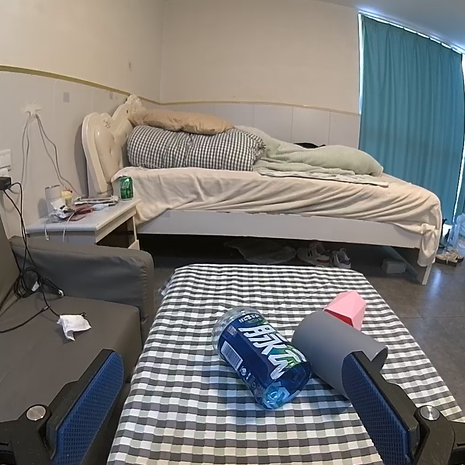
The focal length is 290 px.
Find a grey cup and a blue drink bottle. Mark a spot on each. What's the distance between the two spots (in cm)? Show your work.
Grey cup: at (328, 342), depth ≈ 28.8 cm
Blue drink bottle: at (263, 358), depth ≈ 26.7 cm
Gap across the image ≈ 7.3 cm
Depth gap = 28.8 - 26.7 = 2.1 cm
Distance = sqrt(gap across the image^2 + depth gap^2) = sqrt(7.3^2 + 2.1^2) = 7.6 cm
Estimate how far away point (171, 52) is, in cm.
228.5
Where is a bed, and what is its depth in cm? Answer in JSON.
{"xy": [270, 188], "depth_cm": 144.9}
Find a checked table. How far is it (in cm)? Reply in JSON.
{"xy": [224, 458], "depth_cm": 22.5}
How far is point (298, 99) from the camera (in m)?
2.472
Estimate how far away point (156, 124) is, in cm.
167.7
